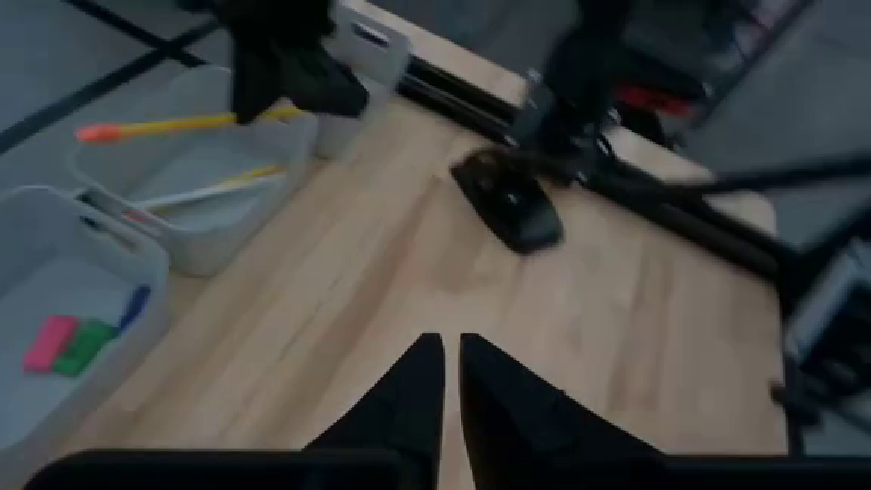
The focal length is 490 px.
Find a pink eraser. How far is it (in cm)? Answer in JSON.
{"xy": [59, 325], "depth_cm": 39.1}
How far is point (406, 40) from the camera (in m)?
0.627
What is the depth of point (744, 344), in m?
0.583
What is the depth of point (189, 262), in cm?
42.8
